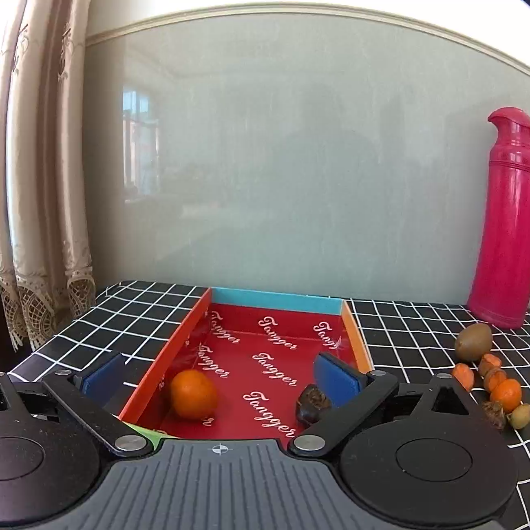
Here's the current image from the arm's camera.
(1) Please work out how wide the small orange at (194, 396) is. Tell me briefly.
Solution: 3.8 cm or so.
